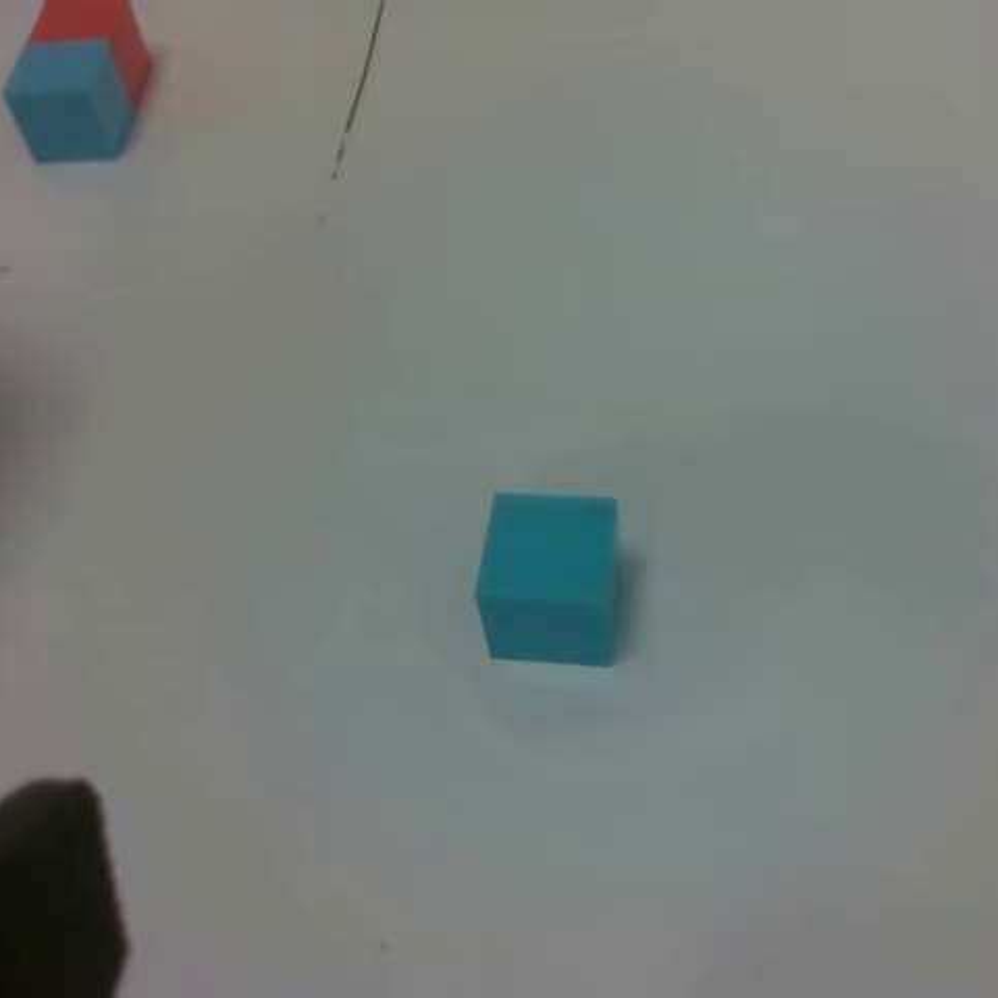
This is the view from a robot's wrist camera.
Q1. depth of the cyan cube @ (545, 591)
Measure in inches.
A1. 15.1 inches

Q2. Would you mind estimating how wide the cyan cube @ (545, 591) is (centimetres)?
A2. 4.2 centimetres

